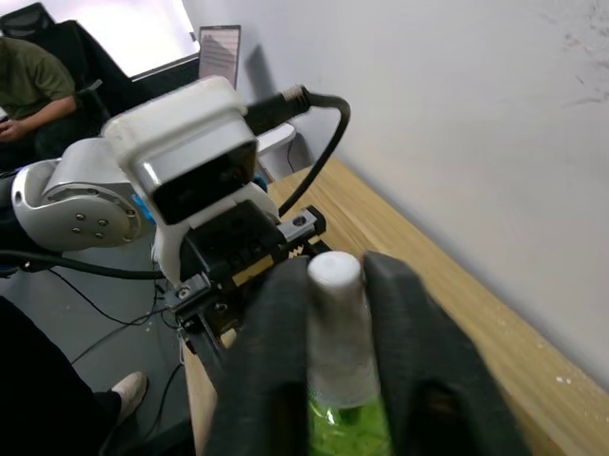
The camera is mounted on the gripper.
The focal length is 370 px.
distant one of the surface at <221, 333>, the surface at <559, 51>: The surface at <559, 51>
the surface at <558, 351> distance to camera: 294 mm
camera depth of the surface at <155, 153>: 119 mm
